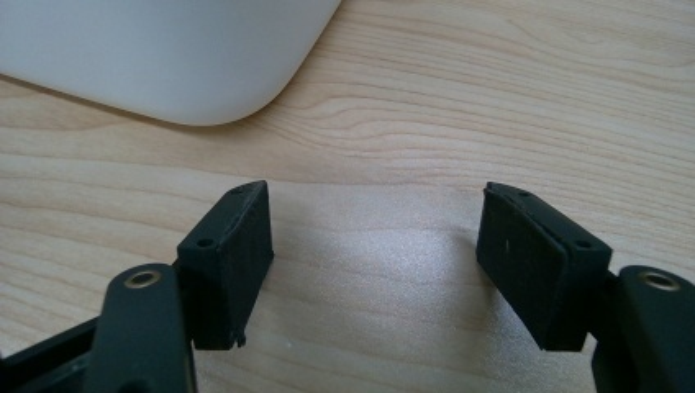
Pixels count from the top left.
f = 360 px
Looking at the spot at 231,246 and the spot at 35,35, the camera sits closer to the spot at 231,246.
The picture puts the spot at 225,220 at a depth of 7 centimeters.
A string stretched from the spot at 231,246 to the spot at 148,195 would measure 6 centimeters.
